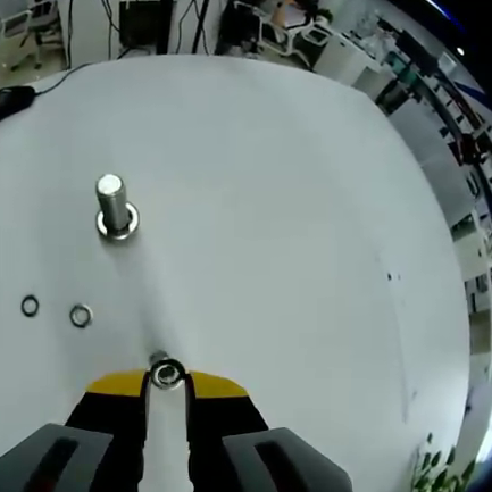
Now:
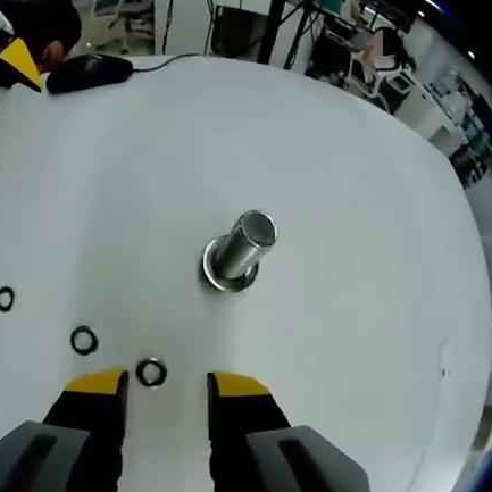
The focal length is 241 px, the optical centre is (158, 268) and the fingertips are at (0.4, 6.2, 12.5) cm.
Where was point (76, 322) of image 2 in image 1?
[25, 293]
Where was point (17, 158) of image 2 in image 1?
out of view
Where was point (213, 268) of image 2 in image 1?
[105, 226]
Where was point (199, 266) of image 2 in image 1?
[97, 229]
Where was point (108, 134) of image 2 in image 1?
[23, 153]
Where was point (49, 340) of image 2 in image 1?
[9, 316]
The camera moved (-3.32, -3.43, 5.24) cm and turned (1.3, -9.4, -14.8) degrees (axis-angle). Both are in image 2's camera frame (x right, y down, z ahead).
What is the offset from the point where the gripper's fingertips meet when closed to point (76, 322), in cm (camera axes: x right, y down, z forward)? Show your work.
In image 1: (25, 293)
Lens distortion: large, but it has little effect on this depth
Without the rotation = (25, 293) rotated by (-1.3, 9.4, 14.8) degrees = (70, 269)
Parallax in y = 269 − 322 = -53 px
Pixels from centre = 269 − 268 = 1 px
Depth = (focal length × move down − pixels from centre × move ahead) / parallax = (241 × (-3.43) − 1 × 5.24) / (-53) = (-826.63 − 5.24) / (-53) = -831.87 / (-53) = 15.7 cm
Right of the camera ≈ -5.6 cm
Down from the camera ≈ 3.7 cm
From the fingertips = (right, down, depth) − fingertips = (-5.6, 3.7, 15.7) − (0.4, 6.2, 12.5) = (-6.0, -2.5, 3.2) cm
Between the fingers? no
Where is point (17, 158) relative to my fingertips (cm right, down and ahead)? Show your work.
In image 1: out of view, so can't triangulate
Depth by eye ≈ 19.5 cm
Right of the camera ≈ -14.2 cm
Down from the camera ≈ -11.1 cm
From the fingertips = (right, down, depth) − fingertips = (-14.2, -11.1, 19.5) − (0.4, 6.2, 12.5) = (-14.6, -17.3, 7.0) cm
Between the fingers? no
